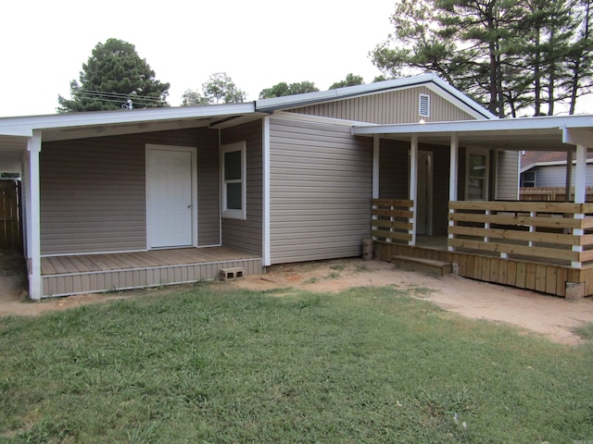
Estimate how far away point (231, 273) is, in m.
6.863
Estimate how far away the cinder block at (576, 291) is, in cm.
565.6
